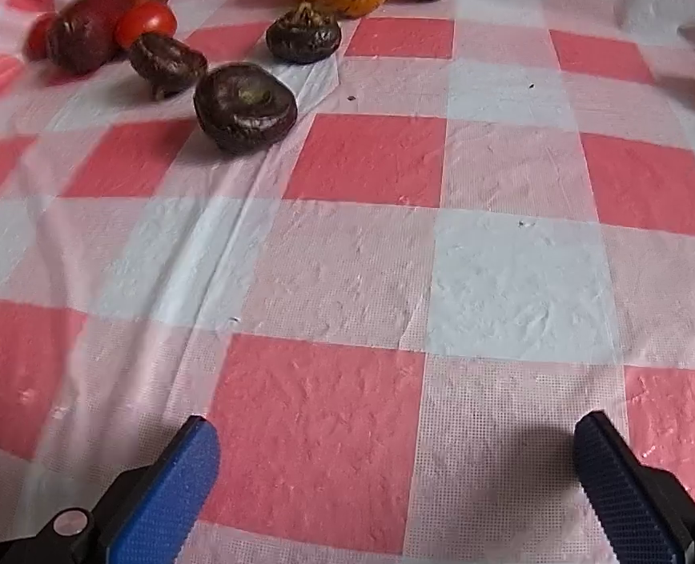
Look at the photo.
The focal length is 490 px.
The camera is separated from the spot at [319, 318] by 14.5 centimeters.
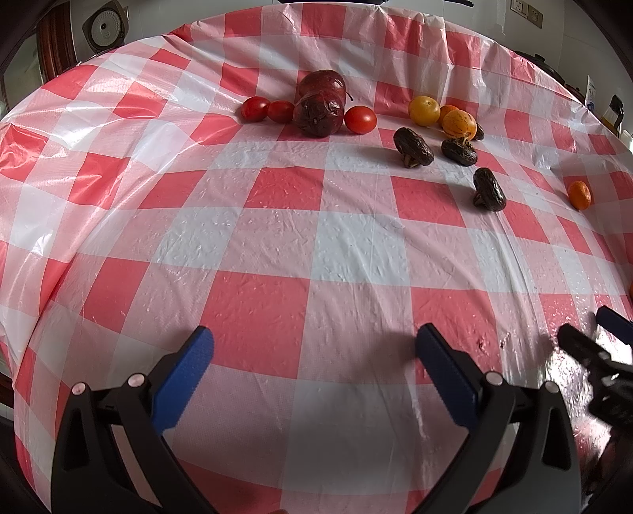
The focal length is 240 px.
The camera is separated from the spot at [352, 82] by 27.5 centimeters.
